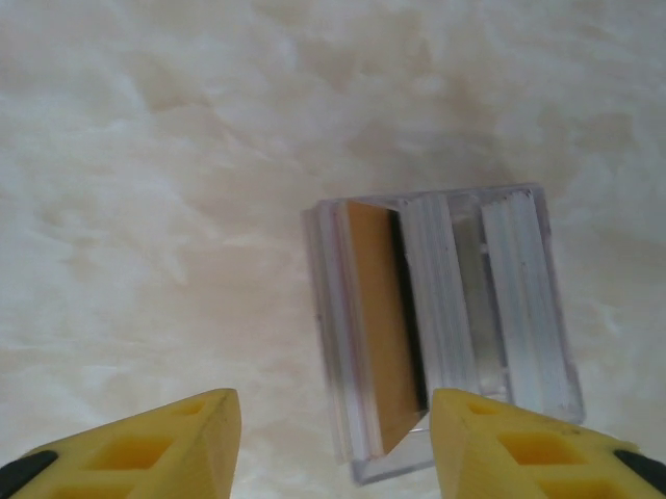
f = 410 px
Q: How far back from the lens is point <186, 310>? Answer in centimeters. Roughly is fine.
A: roughly 21 cm
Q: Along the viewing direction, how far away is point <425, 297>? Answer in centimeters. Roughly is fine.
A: roughly 15 cm
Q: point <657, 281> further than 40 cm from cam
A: no
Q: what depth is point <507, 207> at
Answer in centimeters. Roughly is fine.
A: roughly 16 cm
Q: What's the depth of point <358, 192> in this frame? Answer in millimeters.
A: roughly 217 mm
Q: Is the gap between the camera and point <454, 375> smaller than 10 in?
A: yes
